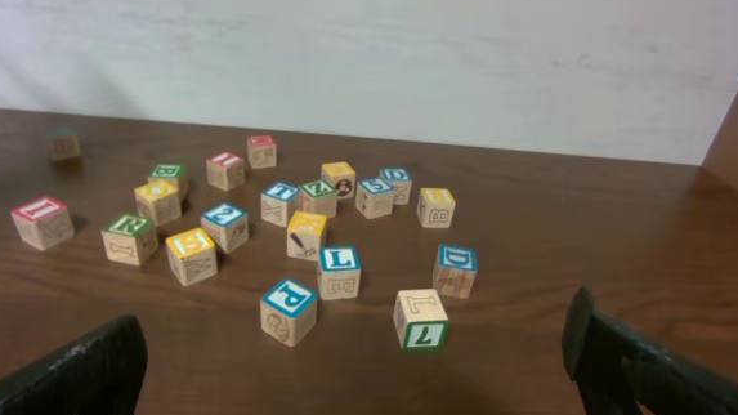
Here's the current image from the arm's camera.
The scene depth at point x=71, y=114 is 592 millimeters.
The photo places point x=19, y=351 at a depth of 265 millimeters.
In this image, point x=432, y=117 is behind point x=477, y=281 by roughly 234 millimeters.
